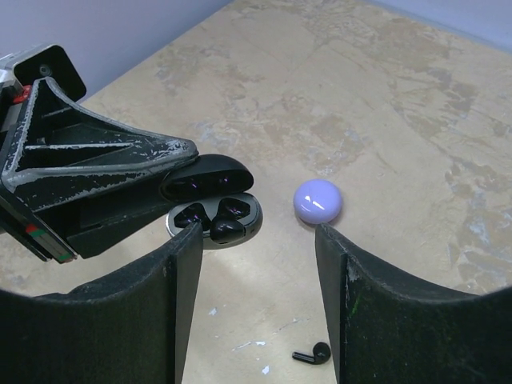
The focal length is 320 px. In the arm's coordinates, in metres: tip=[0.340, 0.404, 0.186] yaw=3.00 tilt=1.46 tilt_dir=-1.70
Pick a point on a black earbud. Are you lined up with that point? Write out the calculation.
Black earbud: at (228, 230)
Going straight down, the gripper lands at: (292, 310)
Error right in the picture ~ -0.015 m
Error up in the picture ~ 0.000 m
Picture right, in the arm's axes = (cos(yaw), sin(yaw)) = (cos(3.00), sin(3.00)) = (-0.990, 0.141)
Picture up, in the arm's axes = (-sin(yaw), cos(yaw)) = (-0.141, -0.990)
Move = error right * picture right + error up * picture up = -0.015 * (-0.990, 0.141) + 0.000 * (-0.141, -0.990) = (0.015, -0.002) m
Target = tip + move = (0.340, 0.404) + (0.015, -0.002) = (0.355, 0.402) m
Length of the move = sqrt(0.015**2 + (-0.002)**2) = 0.015 m
Lined up (within 0.02 m)? 0.015 < 0.02, so yes
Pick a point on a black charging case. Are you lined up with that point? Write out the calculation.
Black charging case: at (210, 180)
Going straight down, the gripper lands at: (292, 310)
Error right in the picture ~ -0.022 m
Error up in the picture ~ 0.023 m
Picture right, in the arm's axes = (cos(yaw), sin(yaw)) = (cos(3.00), sin(3.00)) = (-0.990, 0.141)
Picture up, in the arm's axes = (-sin(yaw), cos(yaw)) = (-0.141, -0.990)
Move = error right * picture right + error up * picture up = -0.022 * (-0.990, 0.141) + 0.023 * (-0.141, -0.990) = (0.019, -0.026) m
Target = tip + move = (0.340, 0.404) + (0.019, -0.026) = (0.359, 0.378) m
Length of the move = sqrt(0.019**2 + (-0.026)**2) = 0.032 m
Lined up (within 0.02 m)? 0.032 >= 0.02, so no
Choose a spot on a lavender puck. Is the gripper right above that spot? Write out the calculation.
Lavender puck: at (319, 201)
Going straight down, the gripper lands at: (292, 310)
Error right in the picture ~ 0.034 m
Error up in the picture ~ 0.099 m
Picture right, in the arm's axes = (cos(yaw), sin(yaw)) = (cos(3.00), sin(3.00)) = (-0.990, 0.141)
Picture up, in the arm's axes = (-sin(yaw), cos(yaw)) = (-0.141, -0.990)
Move = error right * picture right + error up * picture up = 0.034 * (-0.990, 0.141) + 0.099 * (-0.141, -0.990) = (-0.048, -0.093) m
Target = tip + move = (0.340, 0.404) + (-0.048, -0.093) = (0.292, 0.311) m
Length of the move = sqrt((-0.048)**2 + (-0.093)**2) = 0.105 m
Lined up (within 0.02 m)? 0.105 >= 0.02, so no
